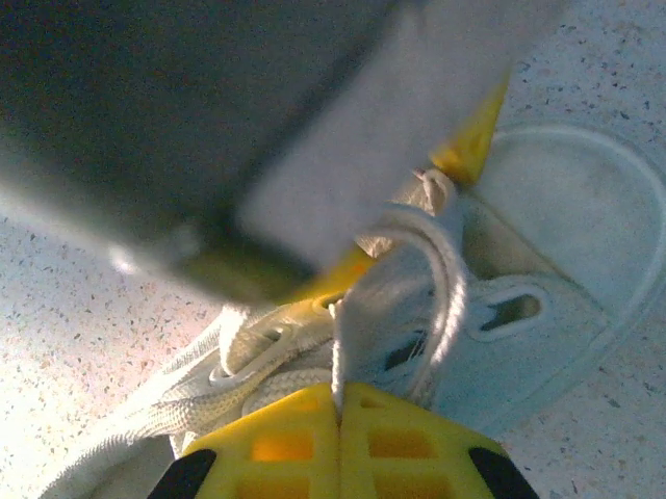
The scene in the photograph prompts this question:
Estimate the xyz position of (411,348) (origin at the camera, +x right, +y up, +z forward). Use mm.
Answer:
(21, -26, 110)

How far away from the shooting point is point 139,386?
0.199 m

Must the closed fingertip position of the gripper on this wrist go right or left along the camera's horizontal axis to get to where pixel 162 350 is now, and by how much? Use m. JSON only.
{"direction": "left", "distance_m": 0.086}

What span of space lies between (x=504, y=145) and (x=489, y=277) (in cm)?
4.2

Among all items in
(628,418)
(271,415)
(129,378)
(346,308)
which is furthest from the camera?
(129,378)

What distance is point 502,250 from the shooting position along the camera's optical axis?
4.68 inches

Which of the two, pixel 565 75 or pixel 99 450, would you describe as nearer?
pixel 99 450

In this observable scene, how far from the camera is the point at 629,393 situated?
0.472 ft

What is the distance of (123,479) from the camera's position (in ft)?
0.401

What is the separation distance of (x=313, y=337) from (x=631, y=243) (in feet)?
0.296

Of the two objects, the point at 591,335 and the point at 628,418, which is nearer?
the point at 591,335

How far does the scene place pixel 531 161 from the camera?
122mm

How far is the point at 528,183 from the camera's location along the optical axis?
120 mm

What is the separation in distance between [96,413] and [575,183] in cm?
23.1

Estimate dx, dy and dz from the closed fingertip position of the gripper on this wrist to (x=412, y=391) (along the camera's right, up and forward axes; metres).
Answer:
(0.018, 0.001, 0.006)

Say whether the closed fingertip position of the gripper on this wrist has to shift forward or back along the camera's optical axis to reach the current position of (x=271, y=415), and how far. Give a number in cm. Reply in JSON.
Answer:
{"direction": "back", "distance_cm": 1.8}

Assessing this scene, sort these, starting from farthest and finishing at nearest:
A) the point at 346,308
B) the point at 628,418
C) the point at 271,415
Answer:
the point at 628,418 > the point at 346,308 > the point at 271,415

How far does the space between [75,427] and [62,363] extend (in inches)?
1.36

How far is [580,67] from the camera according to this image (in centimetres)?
17.3

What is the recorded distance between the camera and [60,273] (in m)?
0.229

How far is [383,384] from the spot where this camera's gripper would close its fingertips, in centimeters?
1.6

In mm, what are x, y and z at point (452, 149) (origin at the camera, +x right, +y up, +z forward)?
(31, 28, 109)

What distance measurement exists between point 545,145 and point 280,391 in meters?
0.105

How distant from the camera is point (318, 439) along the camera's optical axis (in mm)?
67

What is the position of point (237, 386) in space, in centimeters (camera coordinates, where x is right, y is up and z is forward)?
(-2.4, -3.3, 10.0)

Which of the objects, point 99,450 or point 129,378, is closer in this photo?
point 99,450

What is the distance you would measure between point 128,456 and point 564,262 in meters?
0.136
